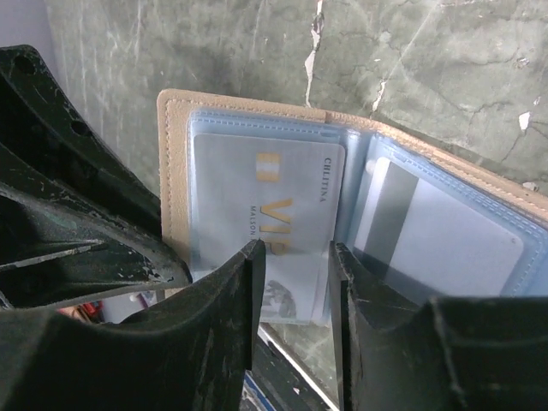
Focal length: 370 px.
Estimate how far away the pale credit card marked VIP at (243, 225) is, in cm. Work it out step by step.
Real span ≈ 5.6 cm
Opposite edges: (190, 221), (333, 234)
Apparent span = √((333 - 190)² + (234 - 221)²) = 144 px
Depth = focal length · real span / apparent span = 370 · 5.6 / 144 = 14.4 cm
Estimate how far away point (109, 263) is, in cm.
15.1
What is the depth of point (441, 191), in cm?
11.5
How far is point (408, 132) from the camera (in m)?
0.125
